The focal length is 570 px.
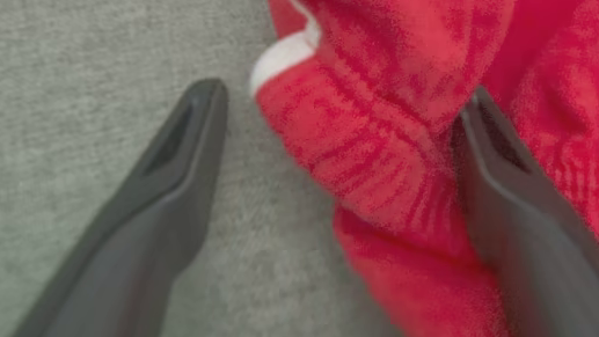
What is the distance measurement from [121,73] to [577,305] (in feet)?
0.294

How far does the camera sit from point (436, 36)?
0.262 feet

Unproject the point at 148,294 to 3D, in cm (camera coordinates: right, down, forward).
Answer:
(-1.8, 1.4, 7.3)

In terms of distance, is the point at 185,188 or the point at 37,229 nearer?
the point at 185,188

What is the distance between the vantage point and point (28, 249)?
105 millimetres

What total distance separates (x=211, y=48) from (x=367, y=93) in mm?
41

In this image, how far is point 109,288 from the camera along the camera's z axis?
6.9cm

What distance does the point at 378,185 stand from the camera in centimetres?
9.4

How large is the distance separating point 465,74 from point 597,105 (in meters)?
0.030

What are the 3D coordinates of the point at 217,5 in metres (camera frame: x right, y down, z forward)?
(-0.018, -0.035, 0.118)

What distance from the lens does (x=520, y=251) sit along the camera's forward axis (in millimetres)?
72

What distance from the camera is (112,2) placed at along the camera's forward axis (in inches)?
4.67

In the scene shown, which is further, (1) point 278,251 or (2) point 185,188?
(1) point 278,251

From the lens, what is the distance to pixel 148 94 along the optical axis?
11.3 centimetres

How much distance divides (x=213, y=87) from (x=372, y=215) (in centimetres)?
3.5

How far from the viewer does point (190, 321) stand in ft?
0.337

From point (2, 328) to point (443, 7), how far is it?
8.7cm

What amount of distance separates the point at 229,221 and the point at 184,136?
0.022 metres

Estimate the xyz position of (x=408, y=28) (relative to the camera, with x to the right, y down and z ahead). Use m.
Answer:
(0.015, -0.020, 0.078)

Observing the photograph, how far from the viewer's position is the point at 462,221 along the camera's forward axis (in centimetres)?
9.3
